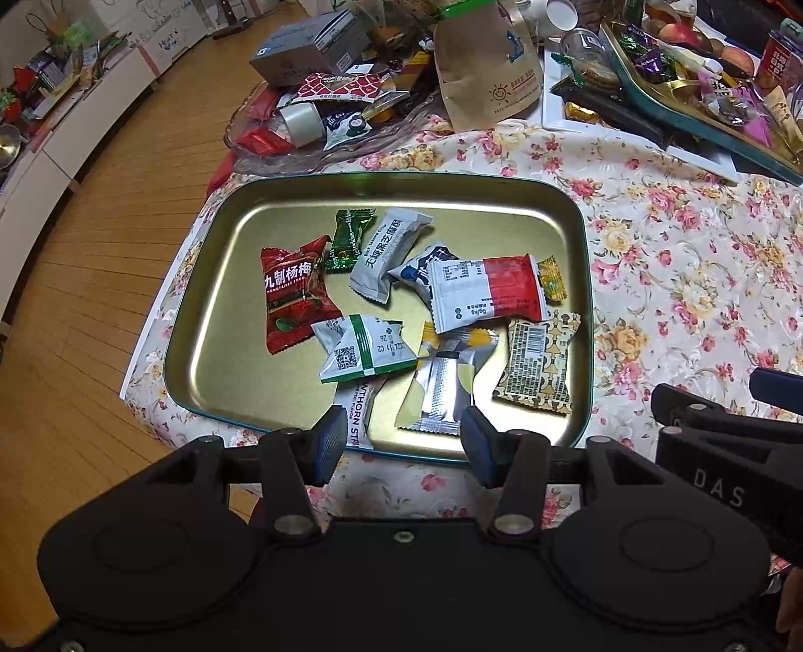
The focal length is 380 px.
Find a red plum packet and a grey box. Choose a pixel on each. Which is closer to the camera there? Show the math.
Red plum packet: pixel (293, 296), depth ≈ 25.4 cm
Grey box: pixel (311, 48), depth ≈ 29.7 cm
Depths: 25.4 < 29.7
Closer: red plum packet
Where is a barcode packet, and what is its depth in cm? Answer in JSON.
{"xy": [540, 366], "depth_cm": 22.0}
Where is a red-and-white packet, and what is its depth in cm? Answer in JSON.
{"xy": [489, 293], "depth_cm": 23.2}
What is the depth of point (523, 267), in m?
0.238
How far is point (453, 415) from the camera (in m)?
0.218
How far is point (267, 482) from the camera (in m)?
0.073
